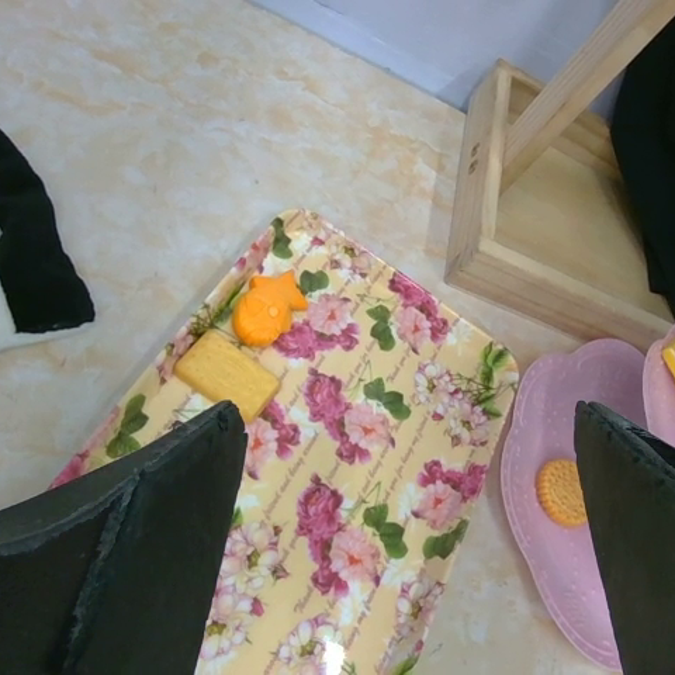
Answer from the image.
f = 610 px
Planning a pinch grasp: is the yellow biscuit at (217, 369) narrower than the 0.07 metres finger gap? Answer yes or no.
yes
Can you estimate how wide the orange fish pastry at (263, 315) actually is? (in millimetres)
34
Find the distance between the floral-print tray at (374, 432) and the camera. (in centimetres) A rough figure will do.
40
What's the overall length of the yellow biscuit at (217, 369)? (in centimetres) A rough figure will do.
6
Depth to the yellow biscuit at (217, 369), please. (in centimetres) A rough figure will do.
36
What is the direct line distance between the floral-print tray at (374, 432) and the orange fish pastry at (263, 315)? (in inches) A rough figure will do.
4
